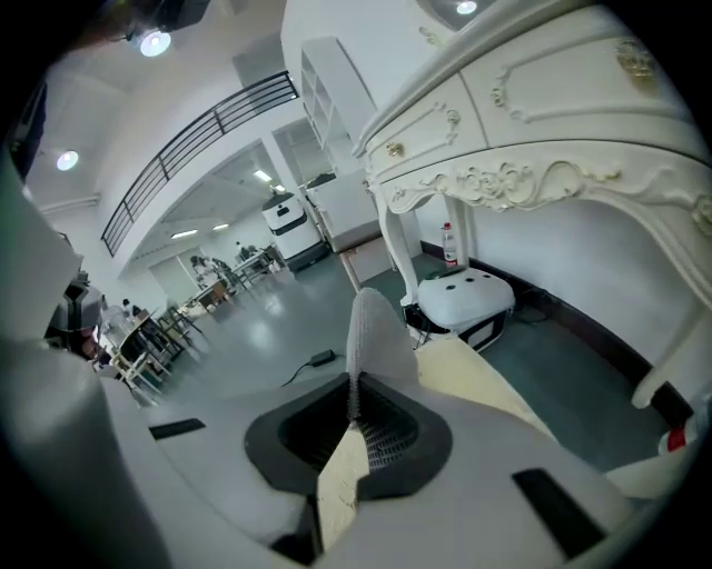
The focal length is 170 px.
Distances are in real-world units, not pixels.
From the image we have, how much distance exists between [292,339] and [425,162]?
48.61 inches

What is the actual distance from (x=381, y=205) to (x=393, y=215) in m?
0.061

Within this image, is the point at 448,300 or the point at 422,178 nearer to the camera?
the point at 422,178

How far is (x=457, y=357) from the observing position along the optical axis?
6.32 inches

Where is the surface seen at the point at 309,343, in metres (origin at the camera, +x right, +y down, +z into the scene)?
(-0.290, 0.376, 1.041)

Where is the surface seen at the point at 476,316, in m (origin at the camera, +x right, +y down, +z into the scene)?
(0.368, 0.090, 0.436)

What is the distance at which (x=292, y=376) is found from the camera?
844mm

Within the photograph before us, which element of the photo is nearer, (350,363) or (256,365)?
(350,363)

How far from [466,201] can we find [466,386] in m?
0.281

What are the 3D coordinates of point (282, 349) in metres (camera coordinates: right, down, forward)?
(-0.511, 0.447, 1.092)

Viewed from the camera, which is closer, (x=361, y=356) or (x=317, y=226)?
(x=361, y=356)

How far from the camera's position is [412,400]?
7.0 centimetres

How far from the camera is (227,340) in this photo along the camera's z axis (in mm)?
1544

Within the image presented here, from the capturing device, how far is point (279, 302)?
1.860 m

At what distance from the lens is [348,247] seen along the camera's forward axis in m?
0.799

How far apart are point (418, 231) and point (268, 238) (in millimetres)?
4231

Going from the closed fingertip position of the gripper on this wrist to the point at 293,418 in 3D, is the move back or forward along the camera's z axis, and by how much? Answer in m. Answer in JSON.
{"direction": "back", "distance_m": 0.049}

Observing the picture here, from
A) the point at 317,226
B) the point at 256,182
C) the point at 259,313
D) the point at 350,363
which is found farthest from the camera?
the point at 256,182

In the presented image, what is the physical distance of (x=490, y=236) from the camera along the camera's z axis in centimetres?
66.8

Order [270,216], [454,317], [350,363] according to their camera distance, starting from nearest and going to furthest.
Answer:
[350,363] < [454,317] < [270,216]

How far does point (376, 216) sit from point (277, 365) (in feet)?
3.914

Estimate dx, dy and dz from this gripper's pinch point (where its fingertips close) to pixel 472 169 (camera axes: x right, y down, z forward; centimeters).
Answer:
(18.8, -23.3, 8.9)

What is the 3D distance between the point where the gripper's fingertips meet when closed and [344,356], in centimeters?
78.4

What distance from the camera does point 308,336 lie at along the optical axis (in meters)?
1.118

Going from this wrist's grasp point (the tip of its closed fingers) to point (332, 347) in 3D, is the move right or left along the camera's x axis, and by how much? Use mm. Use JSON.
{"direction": "left", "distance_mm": 123}

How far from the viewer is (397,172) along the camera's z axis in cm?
36.4

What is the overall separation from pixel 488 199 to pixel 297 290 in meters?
1.989
